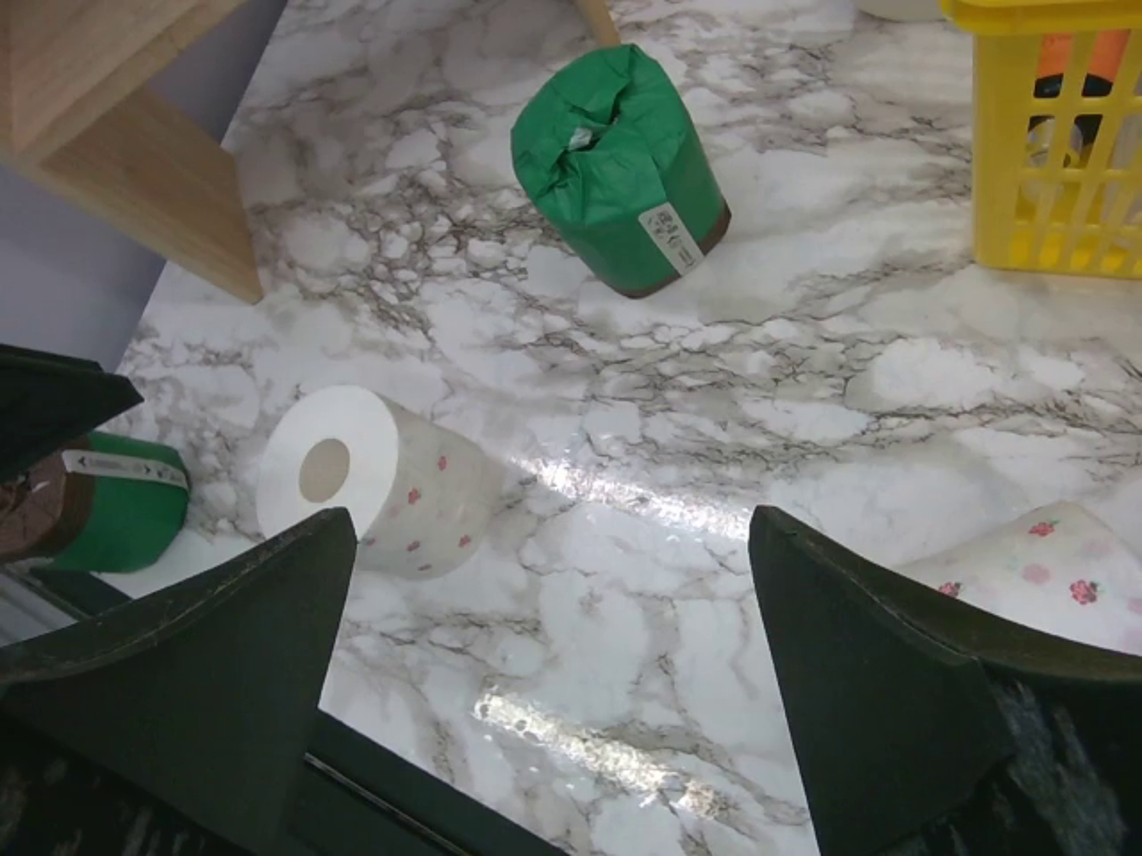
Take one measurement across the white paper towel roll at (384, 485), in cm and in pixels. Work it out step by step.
Real size: about 14.8 cm
Opposite edges: (267, 447), (488, 519)
Size in pixels = sqrt((488 - 267)^2 + (519 - 447)^2) = 232 px
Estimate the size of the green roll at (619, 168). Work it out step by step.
Real size: about 14.5 cm
Opposite edges: (557, 75), (686, 269)
Size in pixels = sqrt((686 - 557)^2 + (269 - 75)^2) = 233 px
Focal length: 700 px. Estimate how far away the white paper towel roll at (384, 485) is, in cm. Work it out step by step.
Depth = focal length * real size / size in pixels = 700 * 14.8 / 232 = 44.7 cm
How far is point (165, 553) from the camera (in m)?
0.604
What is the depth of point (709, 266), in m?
0.481
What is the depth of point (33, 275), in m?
0.645
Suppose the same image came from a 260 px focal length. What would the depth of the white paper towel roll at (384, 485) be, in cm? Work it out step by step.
Depth = focal length * real size / size in pixels = 260 * 14.8 / 232 = 16.6 cm
